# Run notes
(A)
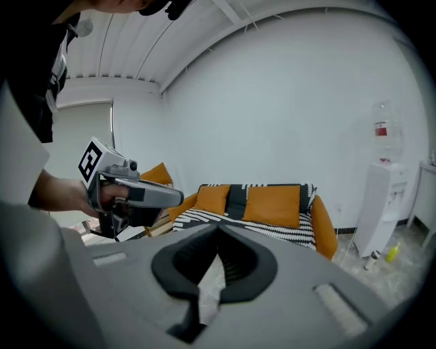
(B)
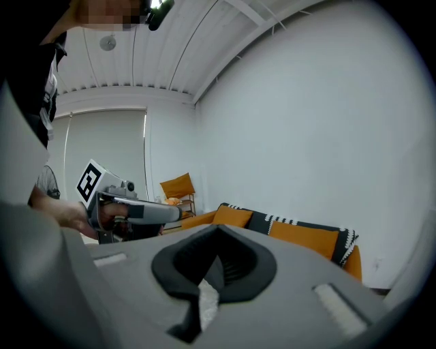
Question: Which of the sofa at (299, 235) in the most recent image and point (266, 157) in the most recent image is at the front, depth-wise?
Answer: the sofa at (299, 235) in the most recent image

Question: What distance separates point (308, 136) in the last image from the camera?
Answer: 2.1 ft

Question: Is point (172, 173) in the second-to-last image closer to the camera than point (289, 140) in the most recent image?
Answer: no

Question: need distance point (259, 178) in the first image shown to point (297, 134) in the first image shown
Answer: 2.1 ft

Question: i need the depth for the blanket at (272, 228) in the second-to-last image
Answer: 2.6 ft

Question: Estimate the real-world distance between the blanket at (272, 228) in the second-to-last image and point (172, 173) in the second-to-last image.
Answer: 6.7 ft

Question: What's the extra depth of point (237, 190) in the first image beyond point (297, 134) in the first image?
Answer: 1.6 ft

